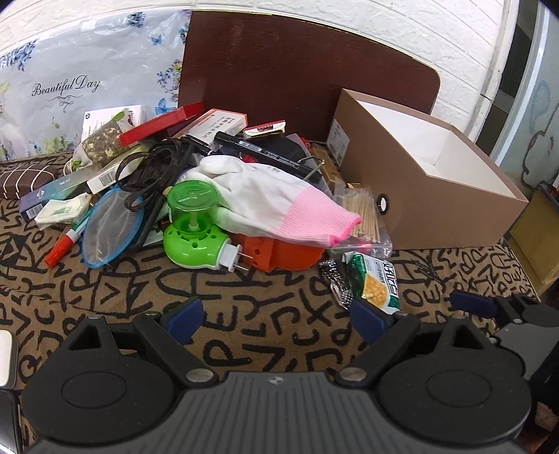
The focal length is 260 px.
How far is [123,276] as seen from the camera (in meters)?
0.220

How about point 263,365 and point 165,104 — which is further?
point 165,104

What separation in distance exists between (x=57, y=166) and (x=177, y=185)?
324mm

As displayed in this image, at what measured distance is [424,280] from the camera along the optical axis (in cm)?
28.4

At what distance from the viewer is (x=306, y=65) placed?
0.361 meters

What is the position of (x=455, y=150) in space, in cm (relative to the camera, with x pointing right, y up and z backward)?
(39.3, 18.9, -44.6)

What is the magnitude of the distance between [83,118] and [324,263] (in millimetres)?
480

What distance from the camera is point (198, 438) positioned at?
0.038 meters

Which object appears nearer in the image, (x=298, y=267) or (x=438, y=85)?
(x=298, y=267)

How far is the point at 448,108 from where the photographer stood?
47.3 centimetres

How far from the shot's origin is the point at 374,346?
73 millimetres

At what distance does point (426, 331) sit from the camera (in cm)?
7.8

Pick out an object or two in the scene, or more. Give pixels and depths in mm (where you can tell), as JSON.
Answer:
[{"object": "red marker", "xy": [64, 243], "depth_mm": 216}, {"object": "blue mesh sieve", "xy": [111, 227]}, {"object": "dark brown board", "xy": [300, 66], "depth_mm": 361}, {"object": "orange block", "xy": [280, 253], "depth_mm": 249}, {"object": "floral bag", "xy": [69, 87]}]

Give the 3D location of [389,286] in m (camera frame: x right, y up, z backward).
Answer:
(0.114, -0.049, -0.238)

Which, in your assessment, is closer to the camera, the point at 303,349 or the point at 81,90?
the point at 303,349

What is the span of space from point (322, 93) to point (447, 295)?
1.235ft

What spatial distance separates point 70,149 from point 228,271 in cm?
43.8

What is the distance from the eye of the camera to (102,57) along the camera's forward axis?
0.914 ft
